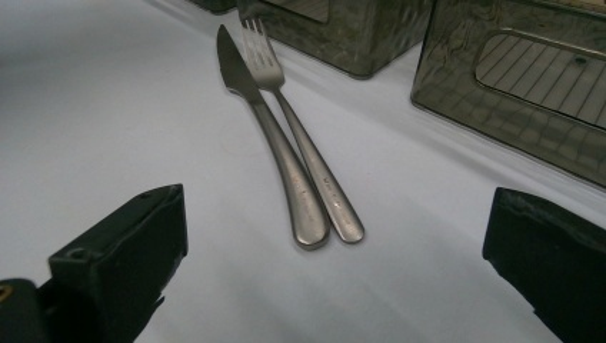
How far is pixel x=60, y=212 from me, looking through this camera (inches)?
About 6.4 in
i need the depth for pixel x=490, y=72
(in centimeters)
About 23.1 cm
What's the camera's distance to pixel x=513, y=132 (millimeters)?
About 172 mm
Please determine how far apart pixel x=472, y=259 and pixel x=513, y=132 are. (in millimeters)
About 84 mm
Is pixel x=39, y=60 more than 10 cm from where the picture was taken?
Yes
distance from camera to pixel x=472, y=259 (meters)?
About 0.134 m
